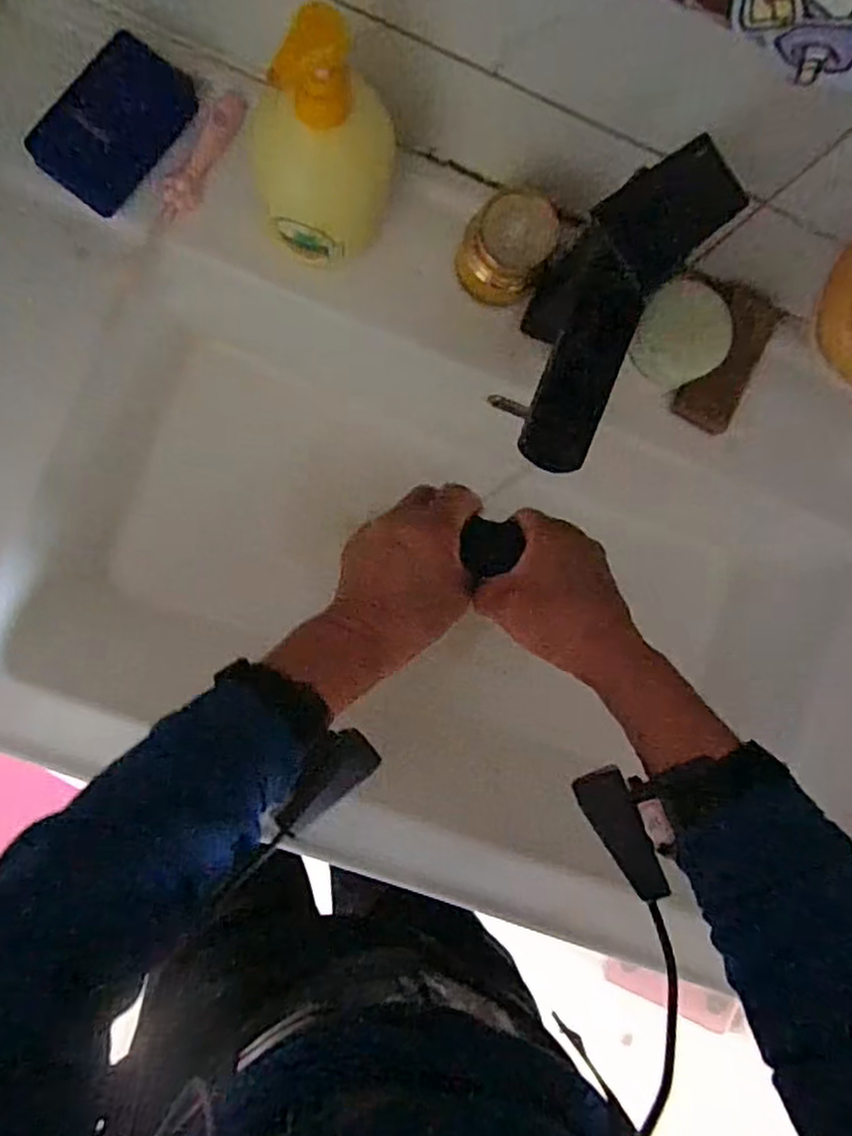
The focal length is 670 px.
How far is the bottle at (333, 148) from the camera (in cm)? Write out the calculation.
Edge pixels: (319, 0), (319, 264)
True size: about 15.2 cm
Size in pixels = 264 - 0 = 264 px
Depth = focal length * true size / size in pixels = 670 * 15.2 / 264 = 38.6 cm
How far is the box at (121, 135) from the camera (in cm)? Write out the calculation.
Edge pixels: (167, 59), (61, 187)
True size: about 10.9 cm
Size in pixels = sqrt((167 - 61)^2 + (187 - 59)^2) = 166 px
Depth = focal length * true size / size in pixels = 670 * 10.9 / 166 = 44.0 cm
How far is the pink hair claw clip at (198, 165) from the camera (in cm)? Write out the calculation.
Edge pixels: (237, 91), (165, 220)
True size: about 10.0 cm
Size in pixels = sqrt((237 - 165)^2 + (220 - 91)^2) = 148 px
Depth = focal length * true size / size in pixels = 670 * 10.0 / 148 = 45.3 cm
